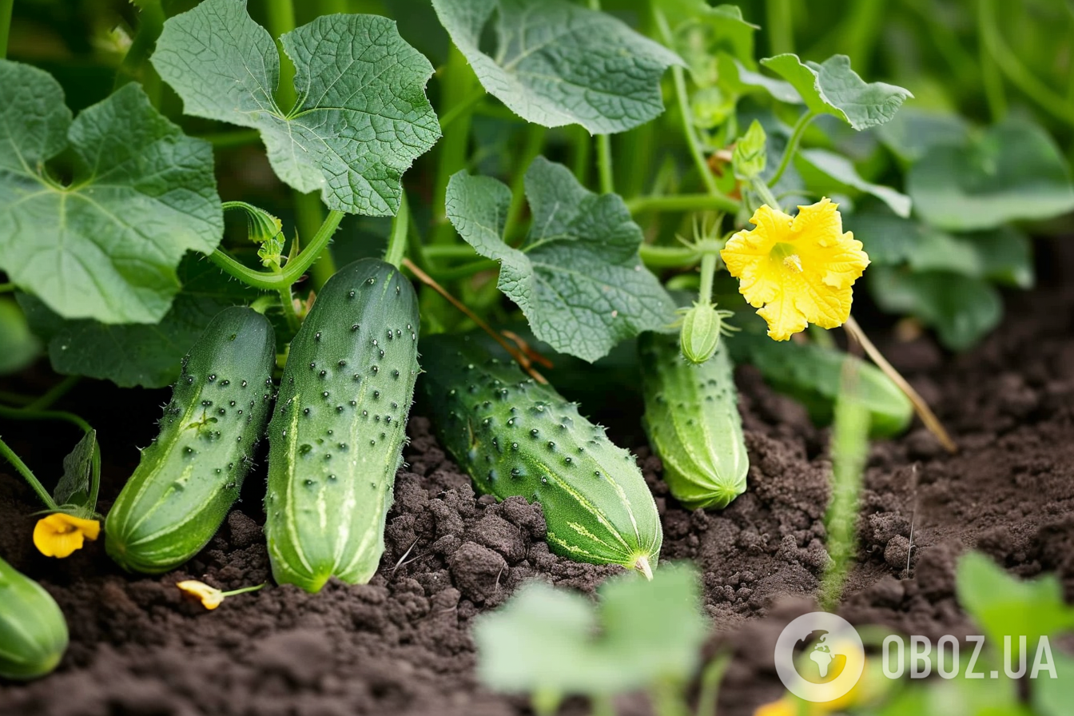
Measured in 3D, the distance from the small yellow flower located at (797, 268) to the spiky cucumber located at (343, 426) is 0.182 m.
The camera is separated from the large green leaf located at (140, 340) by 0.582 m.
Straight-line distance, the spot at (304, 169) to the large green leaf located at (140, 340): 0.115 m.
Seen from the camera, the spot at (919, 178) lies further off than the spiky cucumber located at (343, 426) by about 0.230 m.
The distance between the lens and the spot at (500, 491) is 0.558 m.
Seen from the camera, the small yellow flower located at (797, 268) lies at a depth of 0.554 m.
The spot at (304, 169) sits 0.519 m from the camera.
